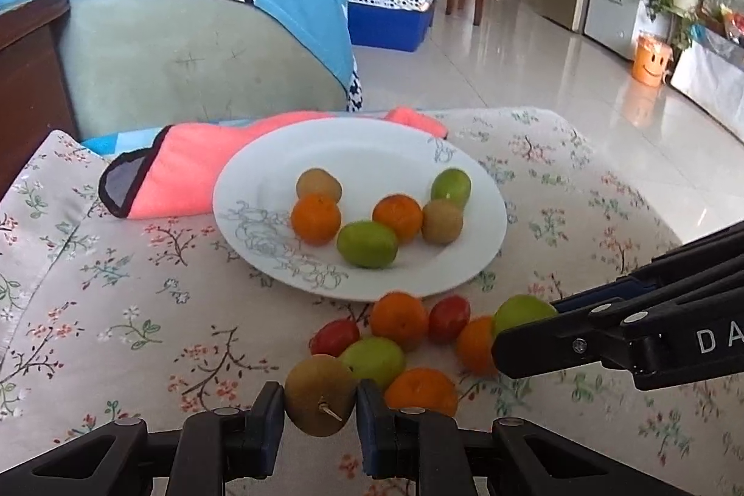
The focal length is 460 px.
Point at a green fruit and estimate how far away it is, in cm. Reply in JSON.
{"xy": [375, 358], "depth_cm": 20.5}
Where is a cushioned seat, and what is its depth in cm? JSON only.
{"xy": [201, 44], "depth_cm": 41.0}
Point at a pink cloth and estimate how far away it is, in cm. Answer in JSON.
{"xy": [177, 165], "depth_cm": 32.2}
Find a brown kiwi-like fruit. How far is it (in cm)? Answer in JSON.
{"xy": [319, 403], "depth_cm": 14.7}
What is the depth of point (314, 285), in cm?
24.9
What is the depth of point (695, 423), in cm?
19.1
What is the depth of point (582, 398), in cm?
20.9
